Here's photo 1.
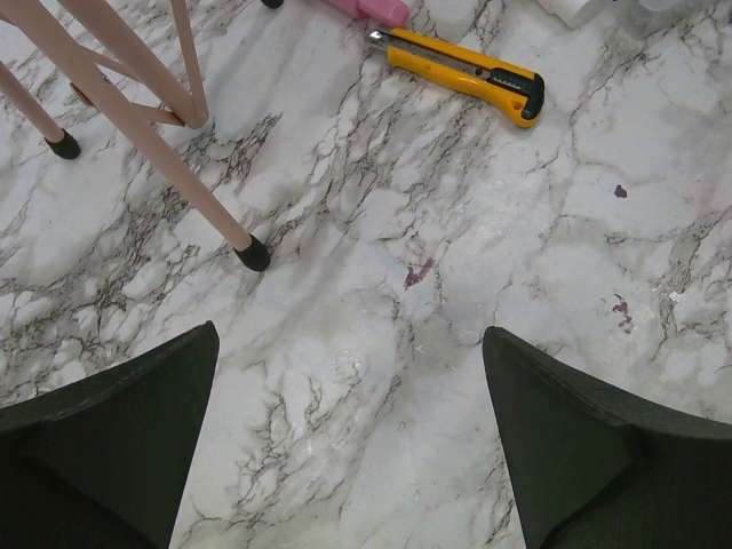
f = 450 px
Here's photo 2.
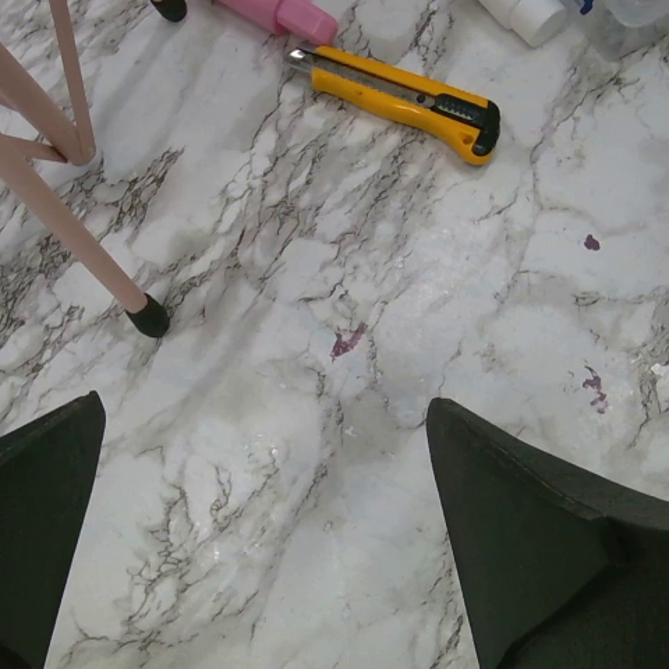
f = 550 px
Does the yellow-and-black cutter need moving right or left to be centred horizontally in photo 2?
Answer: Left
